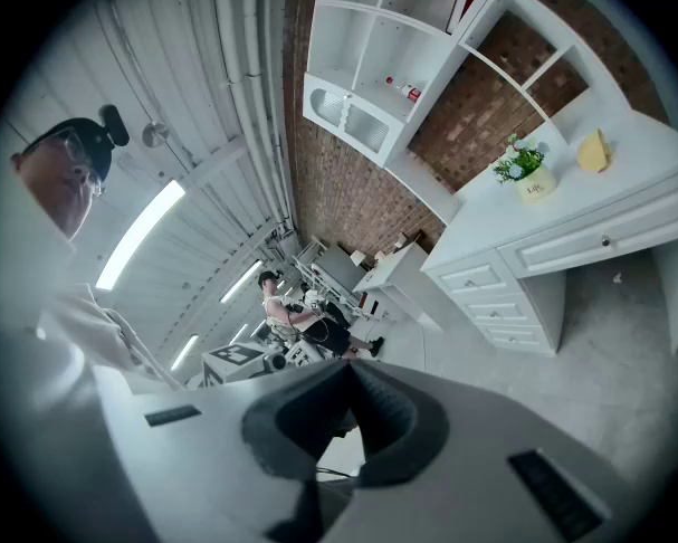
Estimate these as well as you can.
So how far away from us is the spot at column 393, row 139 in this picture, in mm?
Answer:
About 679 mm.
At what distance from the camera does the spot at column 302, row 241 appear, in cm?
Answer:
It's roughly 456.1 cm from the lens.
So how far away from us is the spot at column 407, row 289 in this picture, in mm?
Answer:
Maybe 1361 mm.
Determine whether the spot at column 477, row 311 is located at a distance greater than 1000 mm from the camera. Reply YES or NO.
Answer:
NO.
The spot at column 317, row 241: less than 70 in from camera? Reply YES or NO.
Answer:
NO.
